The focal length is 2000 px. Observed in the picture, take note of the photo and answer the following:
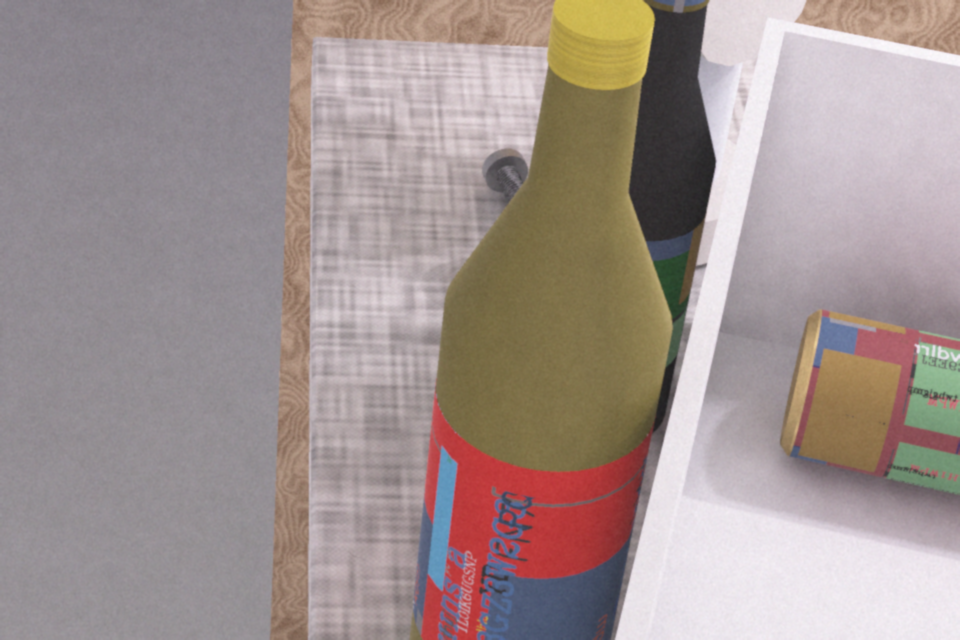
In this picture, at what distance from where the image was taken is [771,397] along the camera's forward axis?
918 mm

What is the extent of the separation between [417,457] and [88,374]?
3.940 feet

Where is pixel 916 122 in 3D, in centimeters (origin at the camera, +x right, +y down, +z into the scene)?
(18.7, -8.5, 85.7)

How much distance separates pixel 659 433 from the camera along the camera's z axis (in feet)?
2.941

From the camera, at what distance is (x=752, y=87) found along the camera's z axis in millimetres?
808

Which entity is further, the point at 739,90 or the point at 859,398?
the point at 739,90

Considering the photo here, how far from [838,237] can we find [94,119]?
1.591 meters

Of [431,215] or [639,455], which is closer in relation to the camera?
[639,455]

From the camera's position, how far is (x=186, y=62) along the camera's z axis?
2.466 m

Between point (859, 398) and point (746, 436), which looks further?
point (746, 436)

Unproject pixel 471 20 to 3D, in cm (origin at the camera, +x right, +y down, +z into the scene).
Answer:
(-0.6, -20.3, 135.5)

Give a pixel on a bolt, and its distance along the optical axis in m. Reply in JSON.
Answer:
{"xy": [505, 171], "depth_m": 1.014}

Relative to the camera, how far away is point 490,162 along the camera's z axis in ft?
3.327

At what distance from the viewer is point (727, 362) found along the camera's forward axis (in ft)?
3.065

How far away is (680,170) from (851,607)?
19.4 centimetres

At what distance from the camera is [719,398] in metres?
0.914

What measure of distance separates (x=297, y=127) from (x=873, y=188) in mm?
606

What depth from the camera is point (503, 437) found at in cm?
64.9
